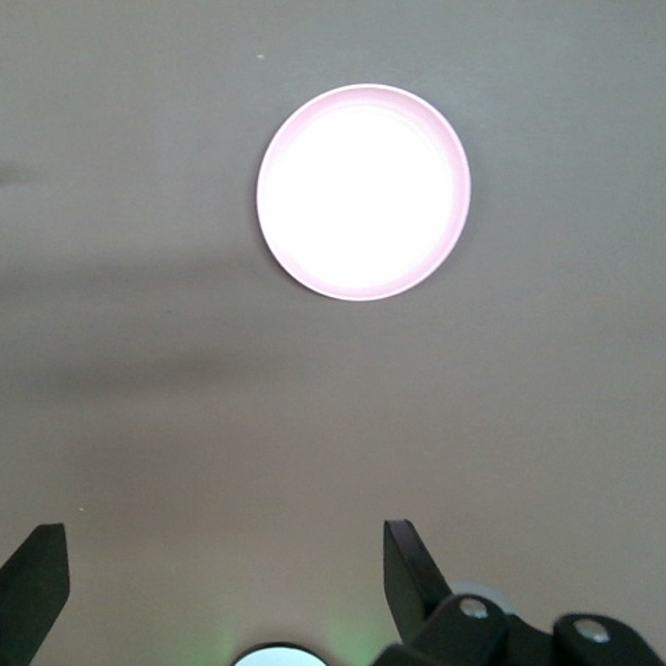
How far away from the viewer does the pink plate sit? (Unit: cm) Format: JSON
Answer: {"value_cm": 51.0}
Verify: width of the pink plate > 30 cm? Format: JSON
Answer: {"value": false}
